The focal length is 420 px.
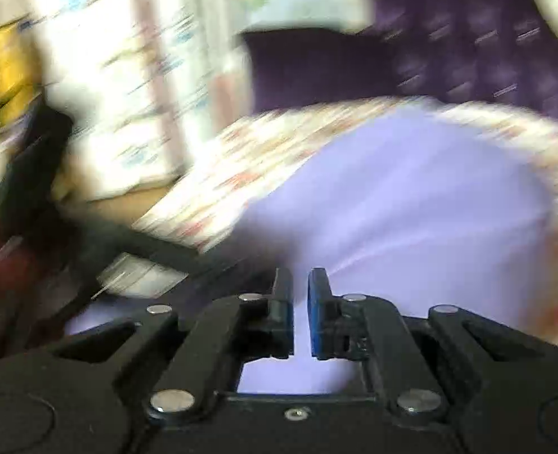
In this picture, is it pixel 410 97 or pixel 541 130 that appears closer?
pixel 541 130

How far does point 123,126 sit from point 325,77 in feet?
2.792

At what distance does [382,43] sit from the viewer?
0.781 meters

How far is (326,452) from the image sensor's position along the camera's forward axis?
0.166 feet

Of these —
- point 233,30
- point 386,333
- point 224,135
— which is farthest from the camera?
point 233,30

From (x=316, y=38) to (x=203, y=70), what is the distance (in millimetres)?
565

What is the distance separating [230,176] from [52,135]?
325mm

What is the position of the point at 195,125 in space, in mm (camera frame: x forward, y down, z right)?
(1325, -327, -277)

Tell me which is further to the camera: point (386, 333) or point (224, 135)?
point (224, 135)

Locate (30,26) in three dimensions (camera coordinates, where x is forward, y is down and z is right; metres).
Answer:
(1.124, -0.655, -0.868)

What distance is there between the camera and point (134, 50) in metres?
1.219

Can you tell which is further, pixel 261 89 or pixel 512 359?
pixel 261 89

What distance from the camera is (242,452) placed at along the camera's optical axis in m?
0.051

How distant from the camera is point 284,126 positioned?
67.0cm

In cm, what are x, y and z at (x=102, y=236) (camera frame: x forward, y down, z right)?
(19.6, 0.6, -8.8)

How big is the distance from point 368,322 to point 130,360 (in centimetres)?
4.9

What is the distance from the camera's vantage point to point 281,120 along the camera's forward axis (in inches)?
27.63

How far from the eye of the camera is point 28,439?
0.150 ft

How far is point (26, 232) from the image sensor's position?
0.188 meters

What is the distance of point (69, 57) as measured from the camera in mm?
1201

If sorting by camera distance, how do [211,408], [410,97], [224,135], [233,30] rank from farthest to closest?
1. [233,30]
2. [410,97]
3. [224,135]
4. [211,408]

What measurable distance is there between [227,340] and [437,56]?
2.656 feet
